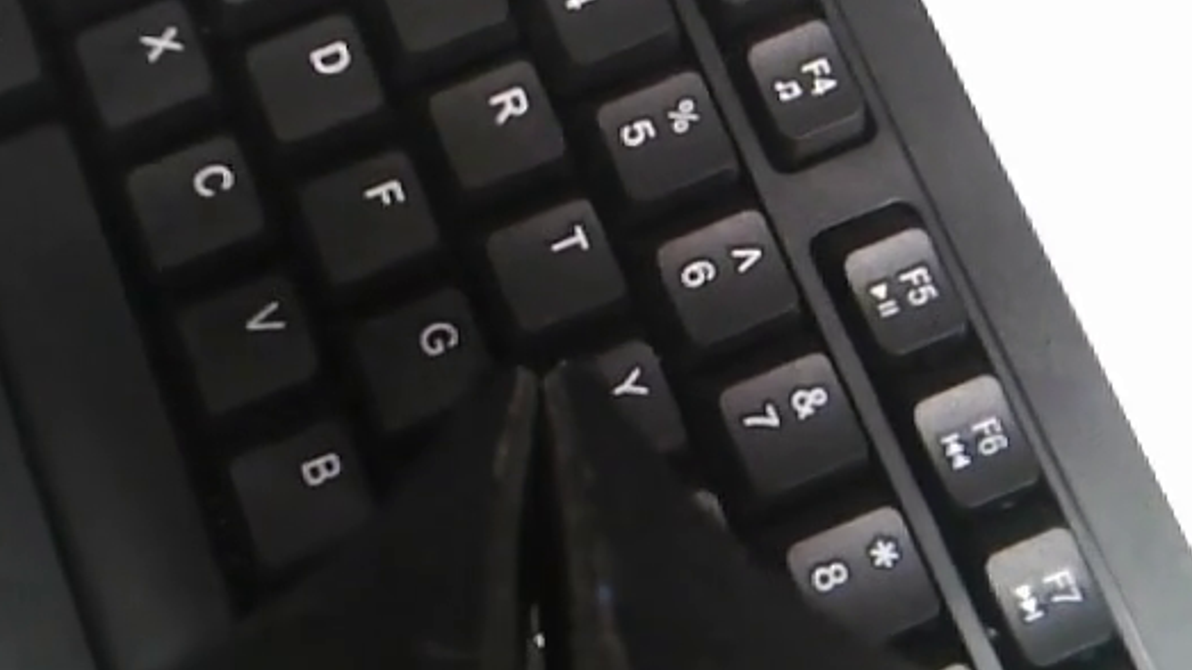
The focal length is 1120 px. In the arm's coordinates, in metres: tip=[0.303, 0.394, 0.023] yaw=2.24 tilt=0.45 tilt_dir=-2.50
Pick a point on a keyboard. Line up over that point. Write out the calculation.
Keyboard: pixel (324, 78)
Spot straight below the gripper: (535, 493)
Offset right in the picture ~ -0.026 m
Offset up in the picture ~ 0.048 m
Picture right, in the arm's axes = (cos(yaw), sin(yaw)) = (cos(2.24), sin(2.24)) = (-0.620, 0.784)
Picture up, in the arm's axes = (-sin(yaw), cos(yaw)) = (-0.784, -0.620)
Move = offset right * picture right + offset up * picture up = -0.026 * (-0.620, 0.784) + 0.048 * (-0.784, -0.620) = (-0.022, -0.050) m
Goal = tip + move = (0.303, 0.394) + (-0.022, -0.050) = (0.281, 0.344) m
Distance to move = sqrt((-0.022)**2 + (-0.050)**2) = 0.055 m
Already lined up (within 0.02 m)? 0.055 >= 0.02, so no
